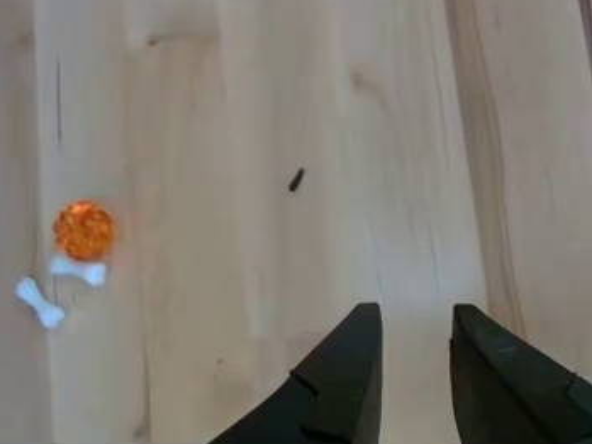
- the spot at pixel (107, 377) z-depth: 226 mm
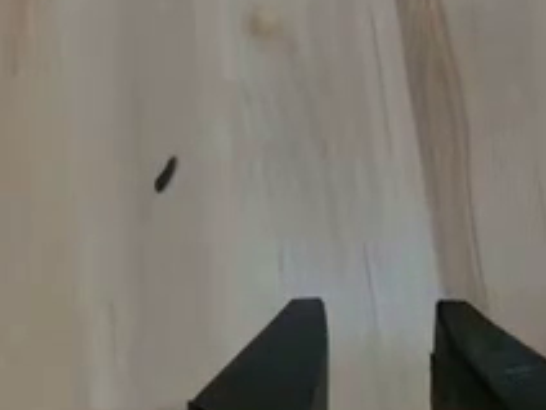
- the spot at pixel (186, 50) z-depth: 210 mm
